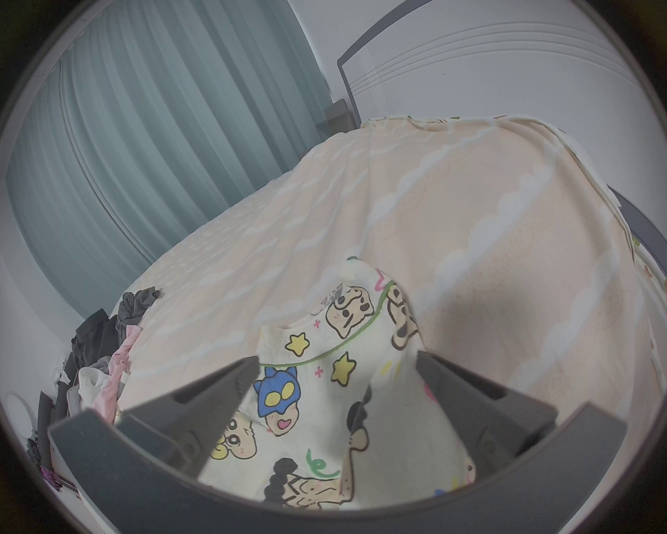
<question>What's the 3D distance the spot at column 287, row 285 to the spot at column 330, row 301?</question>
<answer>~6.8 centimetres.</answer>
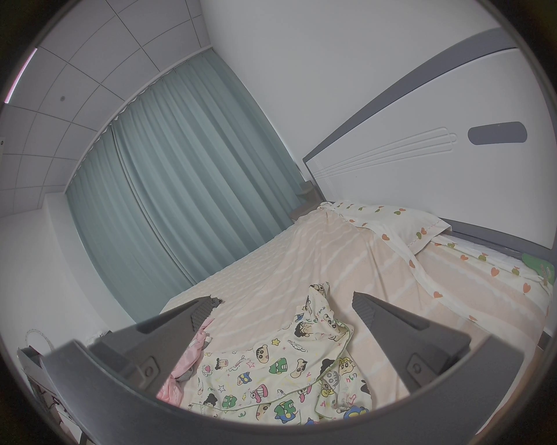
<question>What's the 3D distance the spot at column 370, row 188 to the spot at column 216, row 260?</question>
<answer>~158.8 centimetres.</answer>
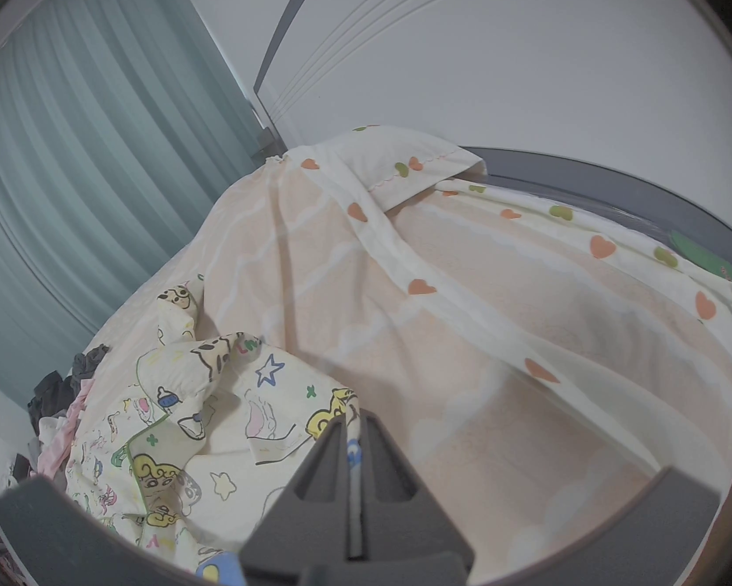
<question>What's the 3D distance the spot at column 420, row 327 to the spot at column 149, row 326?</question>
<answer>~56.6 centimetres.</answer>
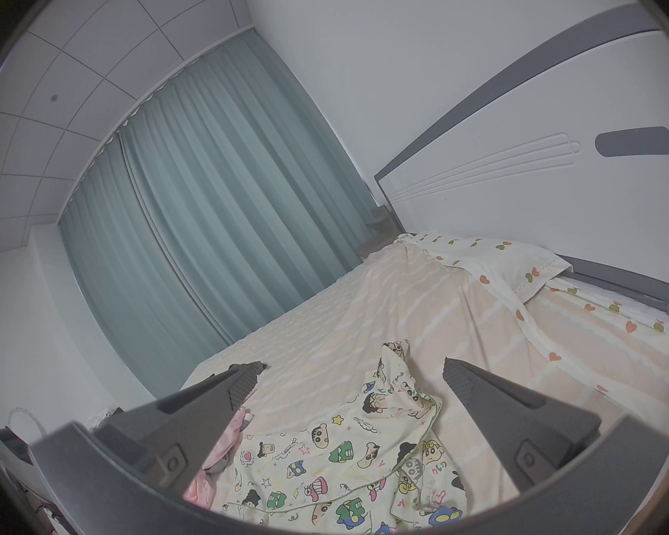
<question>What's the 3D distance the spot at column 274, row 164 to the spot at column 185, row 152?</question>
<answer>~82.5 centimetres.</answer>
